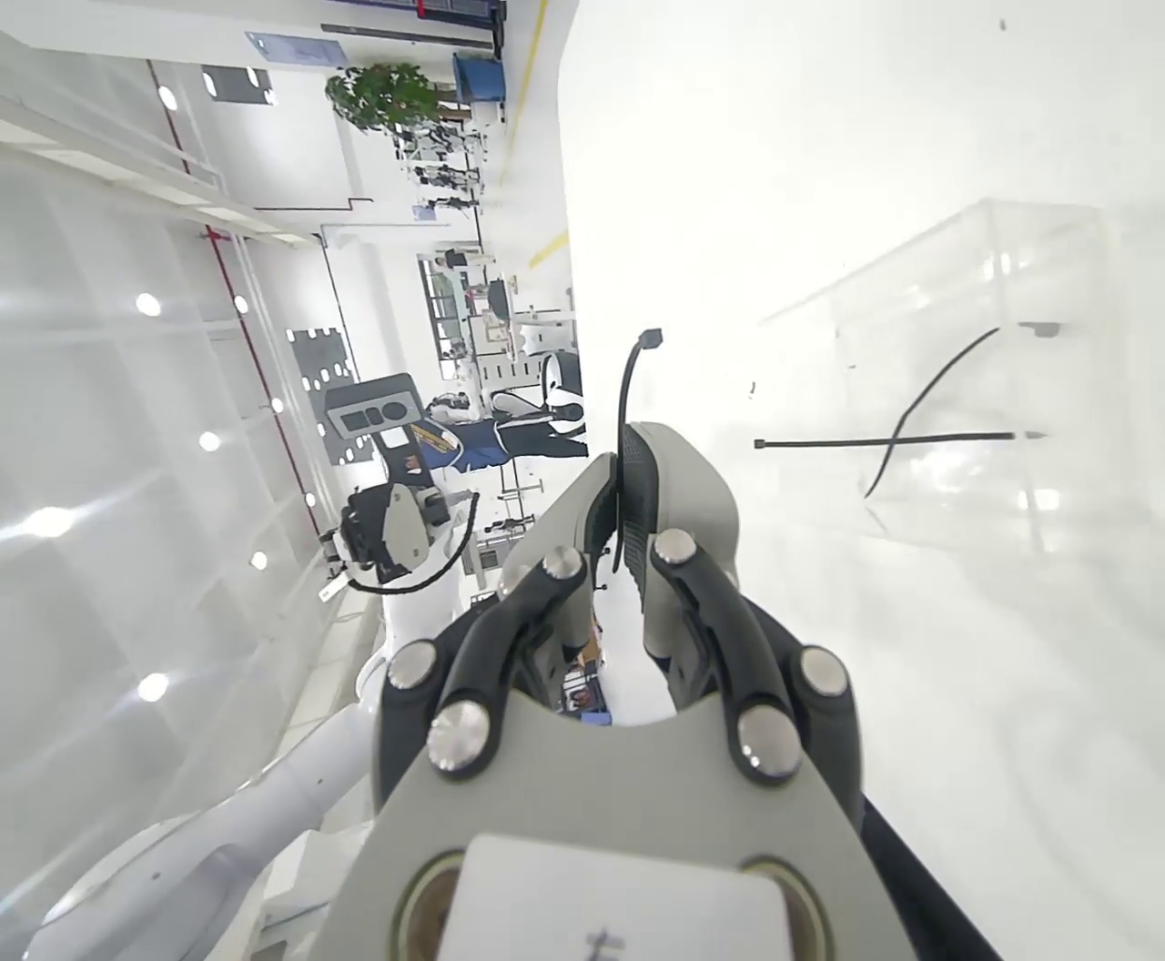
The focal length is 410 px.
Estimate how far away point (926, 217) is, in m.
0.146
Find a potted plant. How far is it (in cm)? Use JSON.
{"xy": [382, 95], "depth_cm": 401.5}
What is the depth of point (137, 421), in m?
3.990
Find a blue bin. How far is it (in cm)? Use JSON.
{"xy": [479, 78], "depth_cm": 395.2}
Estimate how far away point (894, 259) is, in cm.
15.9
